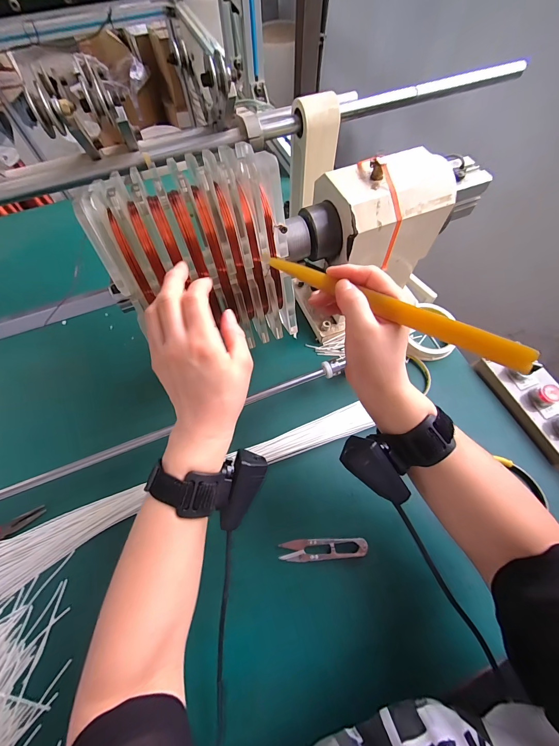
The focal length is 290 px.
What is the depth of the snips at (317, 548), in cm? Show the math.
Opposite edges: (279, 547), (368, 544)
Physical span ~ 10.5 cm
Apparent span = sqrt((368 - 279)**2 + (547 - 544)**2) = 89 px
Distance = focal length * physical span / apparent span = 290 * 10.5 / 89 = 34.2 cm
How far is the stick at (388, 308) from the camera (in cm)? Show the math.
Opposite edges: (269, 260), (533, 364)
Physical span ~ 22.7 cm
Apparent span = sqrt((533 - 269)**2 + (364 - 260)**2) = 284 px
Distance = focal length * physical span / apparent span = 290 * 22.7 / 284 = 23.2 cm
